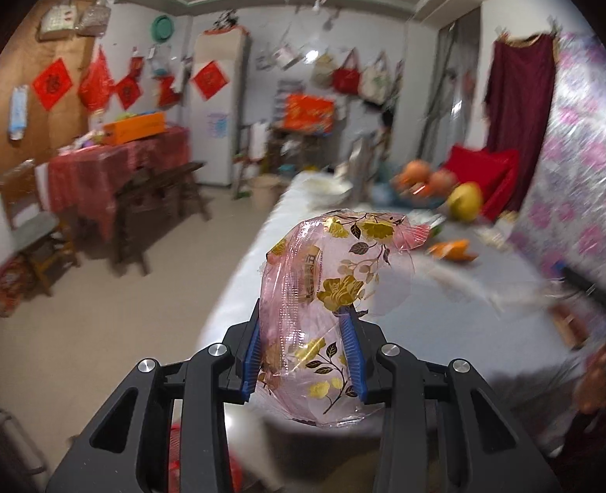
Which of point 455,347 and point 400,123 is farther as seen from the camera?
point 400,123

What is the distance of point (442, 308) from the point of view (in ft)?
1.118

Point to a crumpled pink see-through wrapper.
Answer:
(331, 278)

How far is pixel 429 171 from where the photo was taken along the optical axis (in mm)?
626

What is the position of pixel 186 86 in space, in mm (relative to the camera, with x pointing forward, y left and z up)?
(2025, 1312, 1789)

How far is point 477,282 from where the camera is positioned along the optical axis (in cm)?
41.4

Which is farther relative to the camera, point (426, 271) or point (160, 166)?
point (160, 166)

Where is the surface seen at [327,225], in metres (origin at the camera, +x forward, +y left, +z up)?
(0.112, -0.012, 0.010)

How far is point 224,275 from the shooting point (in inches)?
54.86

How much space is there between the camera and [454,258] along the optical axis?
46.4 cm

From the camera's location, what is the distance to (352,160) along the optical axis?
61.5cm

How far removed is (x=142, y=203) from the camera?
6.177ft

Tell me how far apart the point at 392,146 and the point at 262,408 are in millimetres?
2541

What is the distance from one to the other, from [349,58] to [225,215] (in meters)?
2.042

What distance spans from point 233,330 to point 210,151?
2669 millimetres

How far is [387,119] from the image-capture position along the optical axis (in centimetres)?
215.0

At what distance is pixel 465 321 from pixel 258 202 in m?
1.986

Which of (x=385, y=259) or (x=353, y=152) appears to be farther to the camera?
(x=353, y=152)
